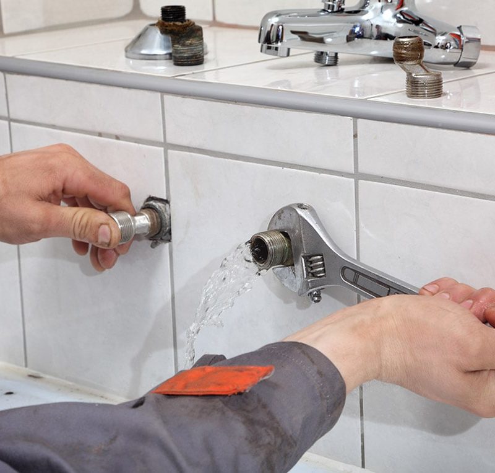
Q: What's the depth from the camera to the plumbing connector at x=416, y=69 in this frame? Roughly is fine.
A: 46 inches
